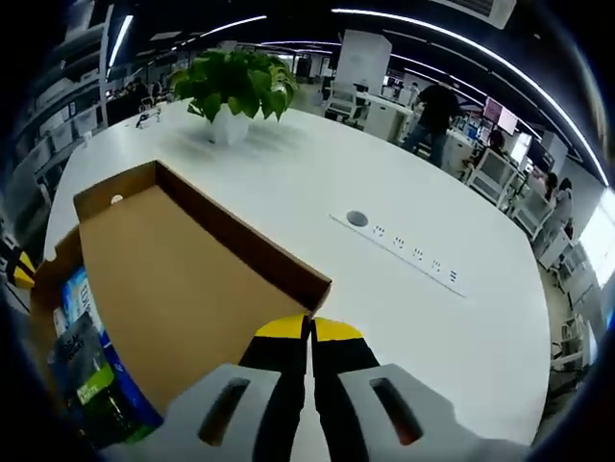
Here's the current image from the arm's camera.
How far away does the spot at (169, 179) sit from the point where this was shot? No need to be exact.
225 millimetres.
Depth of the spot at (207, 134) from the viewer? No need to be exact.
581 millimetres.
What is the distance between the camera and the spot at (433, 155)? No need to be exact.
2129 millimetres.
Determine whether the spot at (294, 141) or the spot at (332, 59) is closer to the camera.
The spot at (294, 141).
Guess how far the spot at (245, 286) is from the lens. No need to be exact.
168 millimetres.
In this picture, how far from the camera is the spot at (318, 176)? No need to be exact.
453 millimetres.
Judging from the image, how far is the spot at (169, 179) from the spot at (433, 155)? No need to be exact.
2765 millimetres.
